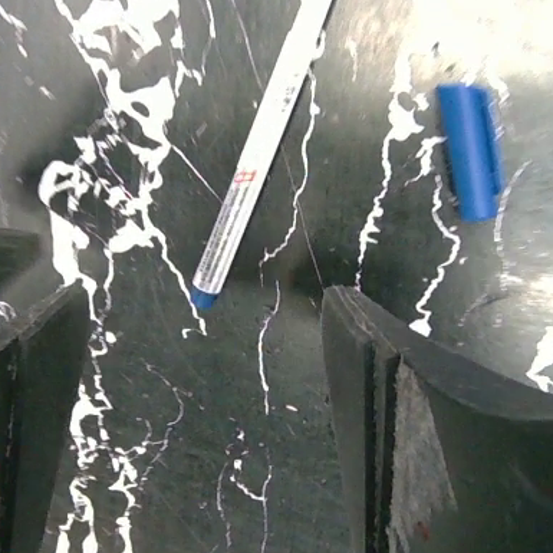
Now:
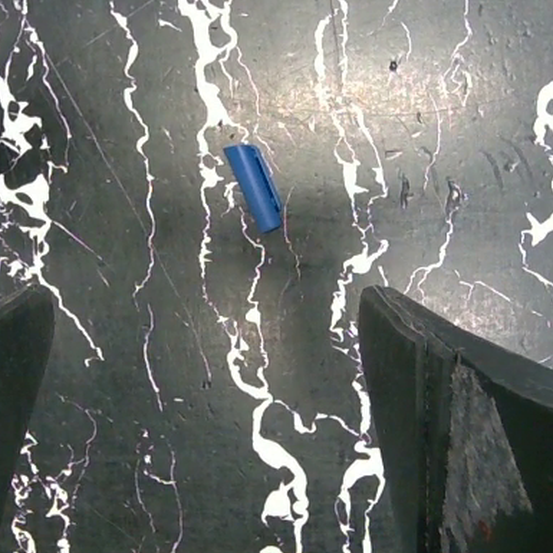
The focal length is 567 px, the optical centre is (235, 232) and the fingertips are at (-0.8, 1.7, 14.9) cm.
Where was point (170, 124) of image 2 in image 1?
[359, 36]
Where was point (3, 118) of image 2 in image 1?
out of view
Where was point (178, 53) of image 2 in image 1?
out of view
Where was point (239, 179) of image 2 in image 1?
[447, 136]
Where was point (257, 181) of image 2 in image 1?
[477, 144]
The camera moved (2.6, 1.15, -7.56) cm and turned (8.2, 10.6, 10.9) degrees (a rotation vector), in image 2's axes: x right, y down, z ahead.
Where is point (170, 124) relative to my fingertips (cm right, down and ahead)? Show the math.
Same point in image 1: (359, 36)
Lens distortion: small
Corrected for the turn = (359, 36) rotated by (-8.2, -10.6, -10.9) degrees = (221, 116)
Parallax in x = 221 - 170 = 51 px
Pixels from centre = 221 - 235 = -14 px
Depth = (focal length × move right - pixels from centre × move ahead) / parallax = (567 × 2.6 - (-14) × (-7.56)) / 51 = (1474.2 - 105.84) / 51 = 1368.36 / 51 = 26.8 cm
Right of the camera = (x - centre x) × depth / focal length = (170 - 235) × 26.8 / 567 = -3.1 cm
Down from the camera = (y - centre y) × depth / focal length = (124 - 232) × 26.8 / 567 = -5.1 cm
From the fingertips = (right, down, depth) - fingertips = (-3.1, -5.1, 26.8) - (-0.8, 1.7, 14.9) = (-2.3, -6.8, 11.9) cm
Would the fingertips close on that exact spot? no
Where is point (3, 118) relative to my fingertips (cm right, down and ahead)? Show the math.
Same point in image 1: out of view, so can't triangulate
Estimated depth ≈ 27.4 cm
Right of the camera = (x - centre x) × depth / focal length = (3 - 235) × 27.4 / 567 = -11.2 cm
Down from the camera = (y - centre y) × depth / focal length = (118 - 232) × 27.4 / 567 = -5.5 cm
From the fingertips = (right, down, depth) - fingertips = (-11.2, -5.5, 27.4) - (-0.8, 1.7, 14.9) = (-10.4, -7.2, 12.5) cm
Would the fingertips close on that exact spot? no
